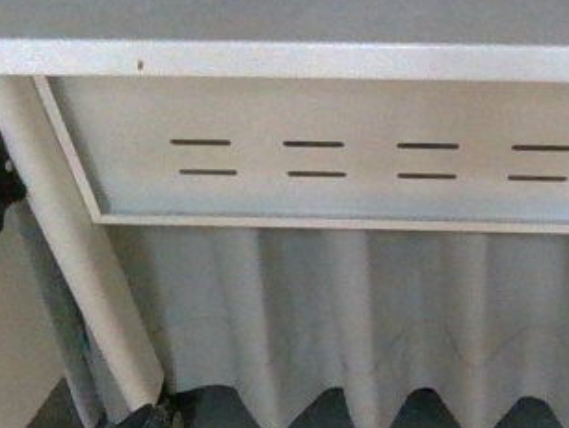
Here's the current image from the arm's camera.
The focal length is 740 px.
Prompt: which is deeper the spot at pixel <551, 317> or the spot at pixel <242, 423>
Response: The spot at pixel <242, 423>.

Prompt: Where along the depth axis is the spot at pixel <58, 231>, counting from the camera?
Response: 633 mm.

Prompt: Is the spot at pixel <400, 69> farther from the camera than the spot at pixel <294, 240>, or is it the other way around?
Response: The spot at pixel <294, 240>.

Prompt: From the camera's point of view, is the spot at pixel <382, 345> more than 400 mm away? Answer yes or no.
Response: Yes.

